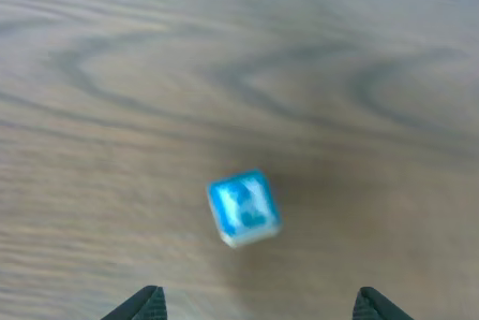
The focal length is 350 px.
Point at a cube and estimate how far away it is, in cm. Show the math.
Location: (240, 197)
Opposite edges: (233, 176), (255, 241)
Size in the image = sqrt((255 - 233)^2 + (241 - 176)^2) = 69 px
True size: about 3.6 cm
Depth = focal length * true size / size in the image = 350 * 3.6 / 69 = 18.3 cm
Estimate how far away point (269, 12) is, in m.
0.262
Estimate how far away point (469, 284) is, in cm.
21.0
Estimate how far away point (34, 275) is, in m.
0.192
